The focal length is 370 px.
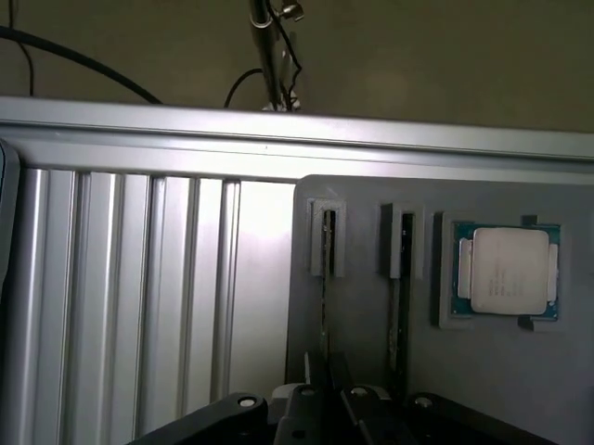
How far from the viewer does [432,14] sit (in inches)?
42.05

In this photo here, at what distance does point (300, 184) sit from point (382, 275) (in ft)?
0.21

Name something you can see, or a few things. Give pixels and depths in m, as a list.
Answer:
- flat grey plastic tray (483, 371): 0.189 m
- square silver-capped processor (508, 271): 0.176 m
- small raised grey bracket (327, 236): 0.168 m
- ram (326, 278): 0.183 m
- ribbed aluminium tabletop (139, 306): 0.196 m

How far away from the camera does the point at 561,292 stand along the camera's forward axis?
0.18 meters

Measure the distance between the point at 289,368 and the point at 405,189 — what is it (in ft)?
0.37

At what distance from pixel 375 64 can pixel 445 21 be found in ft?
0.82

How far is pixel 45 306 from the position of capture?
19.4 cm

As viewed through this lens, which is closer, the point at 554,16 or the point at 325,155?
the point at 325,155

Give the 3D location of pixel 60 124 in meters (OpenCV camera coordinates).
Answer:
(-0.127, -0.055, 0.194)

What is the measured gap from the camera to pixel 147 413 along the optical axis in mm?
196

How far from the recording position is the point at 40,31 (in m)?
1.04

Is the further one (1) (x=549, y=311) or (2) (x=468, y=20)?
(2) (x=468, y=20)

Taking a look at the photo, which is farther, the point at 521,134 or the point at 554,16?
the point at 554,16

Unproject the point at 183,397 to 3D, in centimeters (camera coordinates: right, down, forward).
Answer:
(-6.1, 9.2, 19.6)

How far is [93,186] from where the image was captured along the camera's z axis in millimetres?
195

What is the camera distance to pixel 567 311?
181 millimetres

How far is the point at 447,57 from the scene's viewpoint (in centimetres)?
106.4

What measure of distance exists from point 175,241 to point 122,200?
37mm
